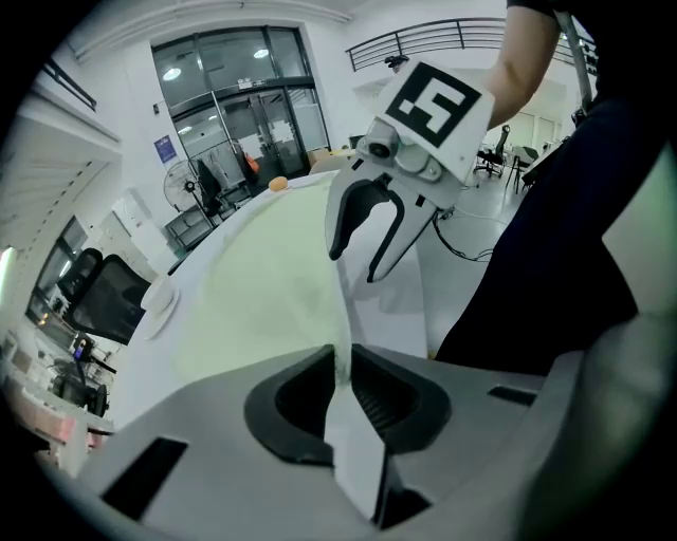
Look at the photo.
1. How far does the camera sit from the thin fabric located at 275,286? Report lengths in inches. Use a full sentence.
The z-distance from the camera to the thin fabric located at 275,286 is 8.8 in.
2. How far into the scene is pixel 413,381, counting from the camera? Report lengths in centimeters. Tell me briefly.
Pixel 413,381 has a depth from the camera of 5.5 cm.
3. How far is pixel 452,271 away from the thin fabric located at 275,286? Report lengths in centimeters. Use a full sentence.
In the real scene, pixel 452,271 and the thin fabric located at 275,286 are separated by 127.7 cm, point to point.
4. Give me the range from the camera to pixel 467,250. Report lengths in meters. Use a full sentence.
In this image, the depth of pixel 467,250 is roughly 1.157 m.
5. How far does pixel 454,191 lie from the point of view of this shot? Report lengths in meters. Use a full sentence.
From the viewpoint of this photo, pixel 454,191 is 0.105 m away.
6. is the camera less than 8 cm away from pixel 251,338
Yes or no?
no
